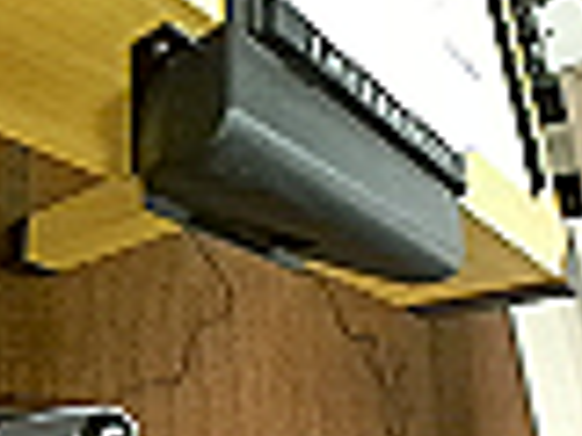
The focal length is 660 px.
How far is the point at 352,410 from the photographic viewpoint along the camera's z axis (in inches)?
73.56

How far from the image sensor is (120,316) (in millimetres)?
1219

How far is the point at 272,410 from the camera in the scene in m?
1.562

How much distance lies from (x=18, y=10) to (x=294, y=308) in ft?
5.040

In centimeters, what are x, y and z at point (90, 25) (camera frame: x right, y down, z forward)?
(-8.6, -8.3, 27.1)

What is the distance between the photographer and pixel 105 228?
90.8 centimetres

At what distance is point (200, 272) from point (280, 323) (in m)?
0.313

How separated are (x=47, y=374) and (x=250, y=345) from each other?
593 millimetres

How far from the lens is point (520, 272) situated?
0.634 m

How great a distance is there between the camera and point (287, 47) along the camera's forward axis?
31.0cm

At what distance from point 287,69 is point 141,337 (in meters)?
1.013

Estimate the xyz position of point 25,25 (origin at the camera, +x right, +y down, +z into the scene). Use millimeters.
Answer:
(-112, -82, 263)

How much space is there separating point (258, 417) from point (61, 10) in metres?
1.356

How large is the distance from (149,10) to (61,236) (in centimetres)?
74.6

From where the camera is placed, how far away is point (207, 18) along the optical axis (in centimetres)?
28.2

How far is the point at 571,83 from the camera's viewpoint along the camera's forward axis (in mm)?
2303

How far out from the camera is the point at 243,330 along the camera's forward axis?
154.4 centimetres

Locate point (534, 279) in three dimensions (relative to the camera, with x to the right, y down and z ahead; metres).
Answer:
(0.219, 0.056, 0.659)
